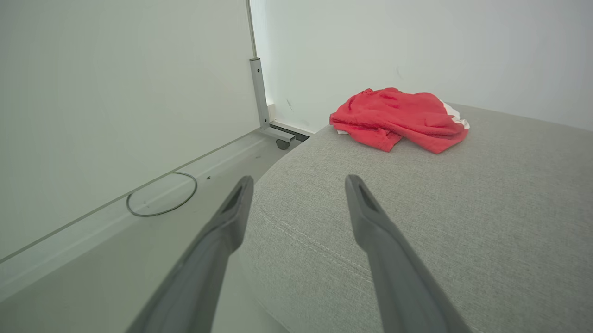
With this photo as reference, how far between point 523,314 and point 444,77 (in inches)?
25.52

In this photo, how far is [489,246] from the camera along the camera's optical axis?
212 mm

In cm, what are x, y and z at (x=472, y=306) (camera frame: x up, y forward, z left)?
(-10.9, 18.2, -14.7)

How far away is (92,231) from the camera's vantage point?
25.19 inches

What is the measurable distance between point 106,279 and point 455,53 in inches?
41.79

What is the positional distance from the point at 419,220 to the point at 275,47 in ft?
3.008

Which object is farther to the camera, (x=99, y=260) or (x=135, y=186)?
(x=135, y=186)

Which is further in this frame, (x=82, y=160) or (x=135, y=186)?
(x=135, y=186)

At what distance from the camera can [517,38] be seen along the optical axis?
0.500 metres

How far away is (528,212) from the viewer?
229mm

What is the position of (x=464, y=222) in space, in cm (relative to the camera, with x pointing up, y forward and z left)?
(-4.8, 23.3, -17.7)

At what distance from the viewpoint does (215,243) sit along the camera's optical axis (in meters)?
0.073

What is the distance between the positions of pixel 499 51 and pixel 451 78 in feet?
0.380

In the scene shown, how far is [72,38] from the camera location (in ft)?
1.554

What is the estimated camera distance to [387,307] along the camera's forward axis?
0.208ft

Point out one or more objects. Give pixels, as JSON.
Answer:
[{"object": "thin looped cable", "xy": [148, 215]}]

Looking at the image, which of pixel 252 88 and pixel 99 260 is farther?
pixel 252 88

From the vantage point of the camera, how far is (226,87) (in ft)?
2.687
